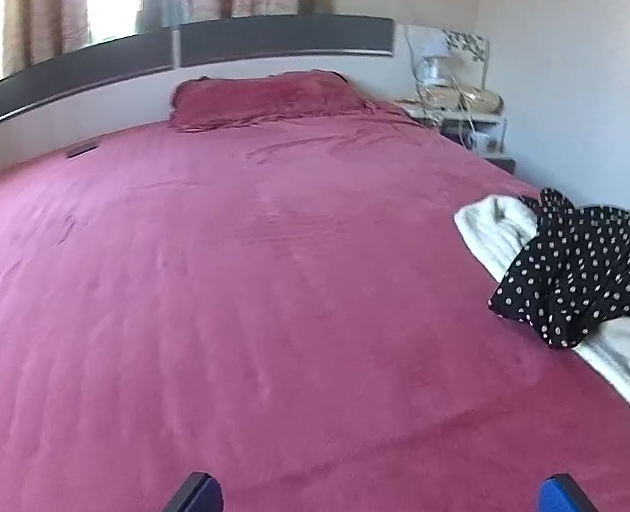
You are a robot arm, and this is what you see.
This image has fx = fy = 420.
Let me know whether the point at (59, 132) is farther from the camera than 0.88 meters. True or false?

True.

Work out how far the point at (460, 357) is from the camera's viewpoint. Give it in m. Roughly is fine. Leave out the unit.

0.4

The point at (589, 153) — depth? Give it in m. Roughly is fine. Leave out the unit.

1.4

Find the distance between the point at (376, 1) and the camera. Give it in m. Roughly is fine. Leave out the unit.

1.6

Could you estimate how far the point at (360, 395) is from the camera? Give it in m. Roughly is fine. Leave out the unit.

0.4

